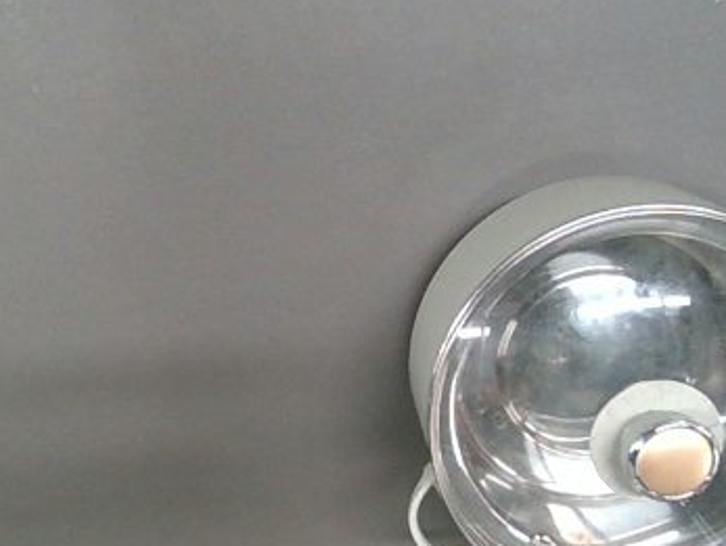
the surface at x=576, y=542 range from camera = 489 millimetres
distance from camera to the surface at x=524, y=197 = 566 millimetres
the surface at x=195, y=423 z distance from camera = 615 millimetres
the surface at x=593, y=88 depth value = 570 millimetres
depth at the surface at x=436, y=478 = 484 millimetres
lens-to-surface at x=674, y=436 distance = 419 millimetres
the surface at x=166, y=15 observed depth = 555 millimetres
